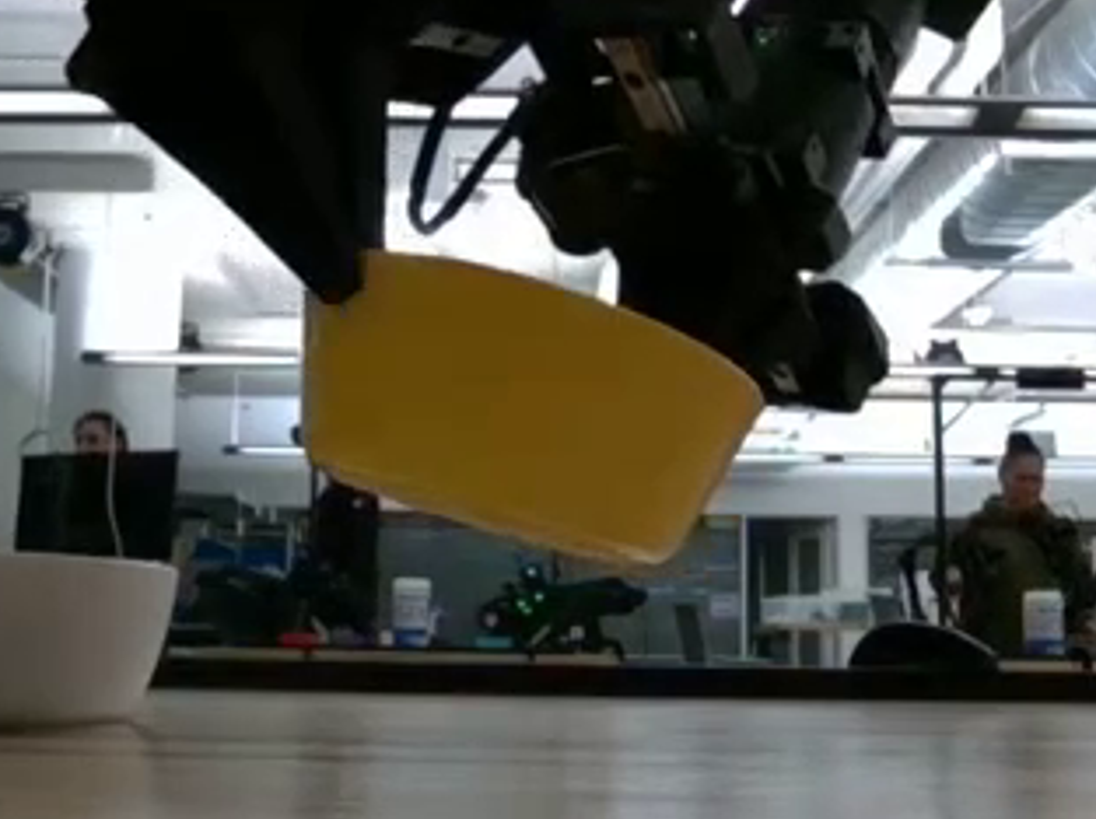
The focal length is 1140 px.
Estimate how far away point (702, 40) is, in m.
0.276
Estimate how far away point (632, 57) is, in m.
0.302
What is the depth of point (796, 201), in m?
0.357
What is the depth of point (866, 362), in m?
0.394
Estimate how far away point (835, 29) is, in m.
0.346
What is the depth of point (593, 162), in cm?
38.2
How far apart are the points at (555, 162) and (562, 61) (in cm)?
6.4
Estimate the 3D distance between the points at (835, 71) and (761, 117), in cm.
2.9
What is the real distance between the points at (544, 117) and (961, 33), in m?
0.154
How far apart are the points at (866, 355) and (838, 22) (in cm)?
10.7
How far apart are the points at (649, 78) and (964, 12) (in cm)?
15.8
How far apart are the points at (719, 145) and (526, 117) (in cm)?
7.7
